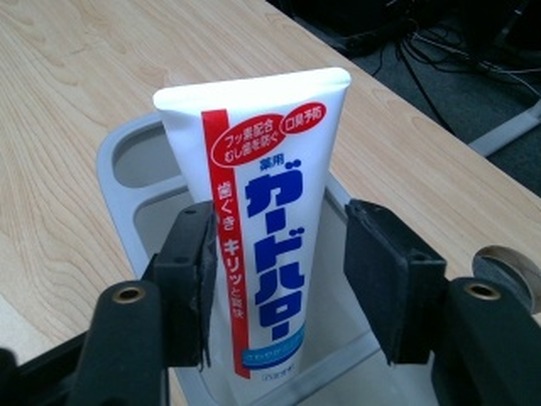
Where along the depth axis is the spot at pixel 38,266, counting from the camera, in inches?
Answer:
8.7 inches
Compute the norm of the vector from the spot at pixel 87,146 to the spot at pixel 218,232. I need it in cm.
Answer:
23.1 centimetres
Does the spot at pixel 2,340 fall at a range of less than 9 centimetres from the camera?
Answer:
no
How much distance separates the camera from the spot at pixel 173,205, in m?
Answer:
0.127 metres
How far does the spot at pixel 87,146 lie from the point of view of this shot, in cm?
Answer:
27.9 centimetres
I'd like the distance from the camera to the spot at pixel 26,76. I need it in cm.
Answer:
31.7 centimetres
